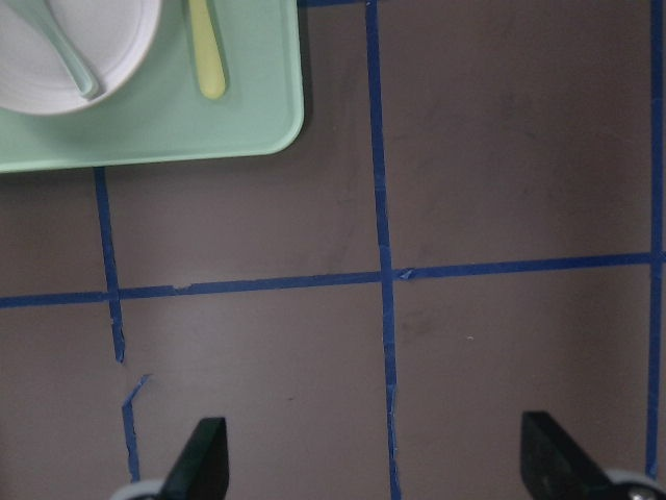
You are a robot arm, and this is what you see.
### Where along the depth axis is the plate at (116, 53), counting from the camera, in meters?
Somewhere near 0.391 meters.

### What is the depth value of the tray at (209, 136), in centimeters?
Around 40.9 centimeters.

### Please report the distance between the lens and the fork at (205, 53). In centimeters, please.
About 39.4 centimeters from the camera.

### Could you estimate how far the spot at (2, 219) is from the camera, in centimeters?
Depth: 42.2 centimeters.

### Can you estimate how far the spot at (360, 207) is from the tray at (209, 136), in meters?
Roughly 0.141 meters in a straight line.

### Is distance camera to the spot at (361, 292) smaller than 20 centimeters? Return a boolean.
false

